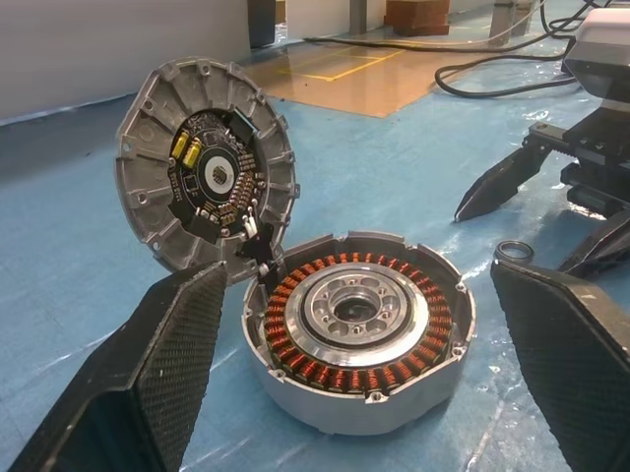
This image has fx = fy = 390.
How far would I have to move to get from the motor housing near <358, 368> to the ribbed lid near <206, 163> in a straight line? Use millimeters.
A string stretched from the motor housing near <358, 368> to the ribbed lid near <206, 163> would measure 103 mm.

How far would I have to move to get from the spot at <384, 311> to the spot at <540, 217> in a straight line? Use millimeters.
A string stretched from the spot at <384, 311> to the spot at <540, 217> would measure 173 mm.

How far would I have to move to get from the spot at <610, 18> to the spot at <517, 209> in a straight line? Use millimeters.
A string stretched from the spot at <610, 18> to the spot at <517, 209> would measure 126 mm.

How far would I have to move to get from the spot at <193, 144> to the spot at <290, 156> in a straight line? Use millimeters.
A string stretched from the spot at <193, 144> to the spot at <290, 156> would measure 56 mm.

does the spot at <384, 311> sit closer to the lens than the spot at <535, 399> does
(Y/N)
N

In this picture, how far from the camera is the spot at <290, 156>? Use millimeters.
The distance from the camera to the spot at <290, 156> is 196 mm.

